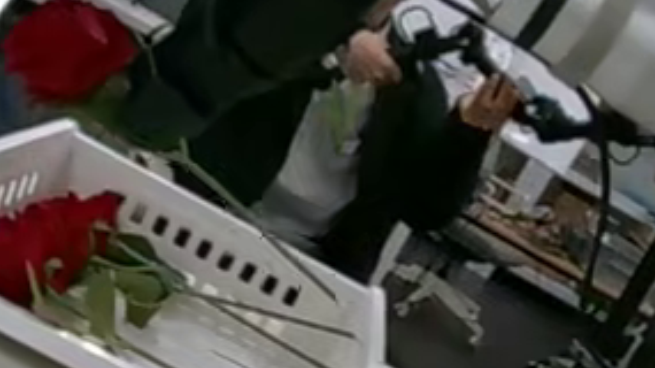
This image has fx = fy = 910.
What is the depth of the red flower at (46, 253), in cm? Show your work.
True size ≈ 7.3 cm
Endpoints: (28, 208), (61, 291)
Size in pixels = √((61 − 28)² + (291 − 208)²) = 89 px
Depth = focal length × true size ÷ size in pixels = 910 × 7.3 ÷ 89 = 74.6 cm
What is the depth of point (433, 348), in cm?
388.4
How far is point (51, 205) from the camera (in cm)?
78.3
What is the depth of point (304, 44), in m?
0.558
